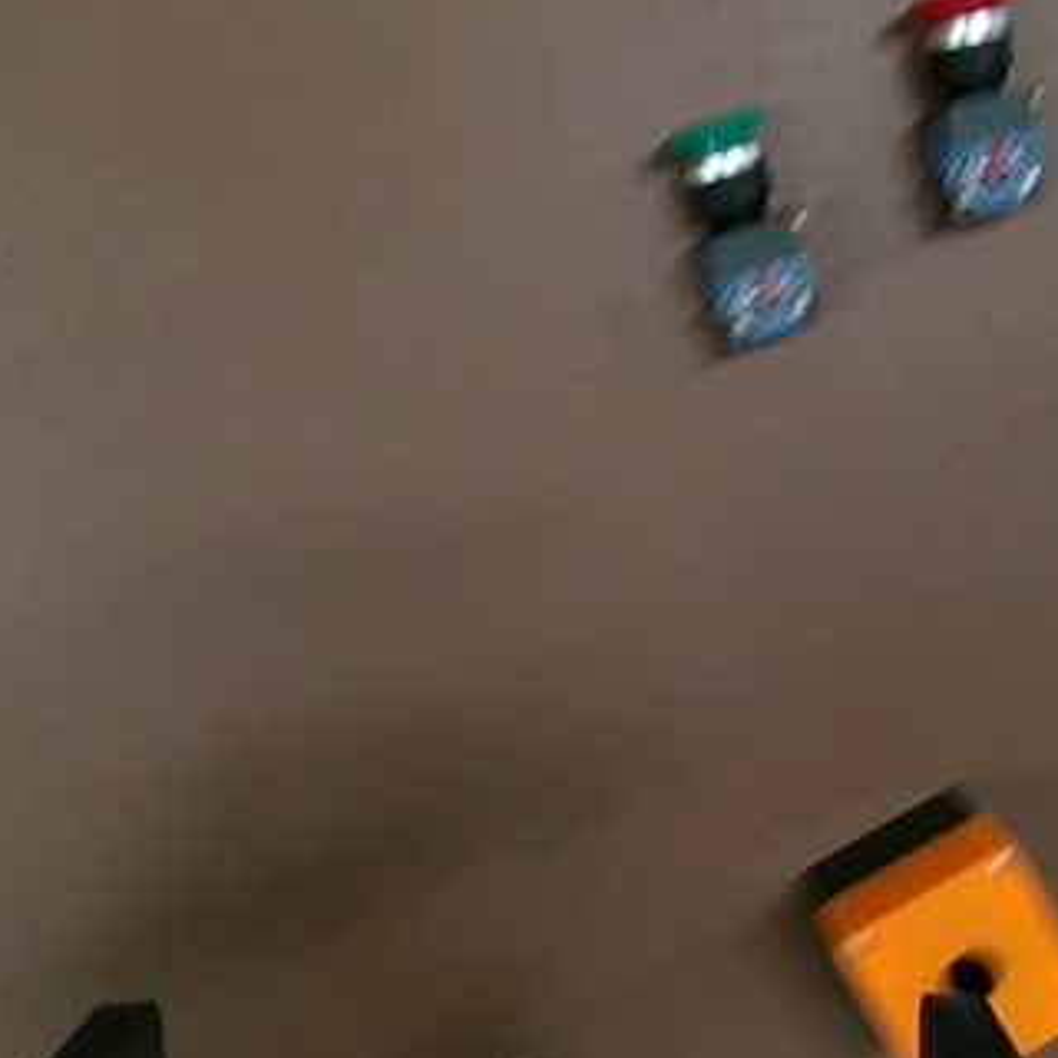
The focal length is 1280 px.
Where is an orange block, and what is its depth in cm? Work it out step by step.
Position in the image: (934, 904)
Opposite edges: (857, 995), (1044, 890)
Size in the image = √((1044 − 857)² + (995 − 890)²) = 214 px
Physical size ≈ 7.9 cm
Depth = focal length × physical size / size in the image = 1280 × 7.9 / 214 = 47.3 cm
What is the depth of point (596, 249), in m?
0.471
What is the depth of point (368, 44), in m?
0.452
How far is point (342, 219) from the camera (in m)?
0.462
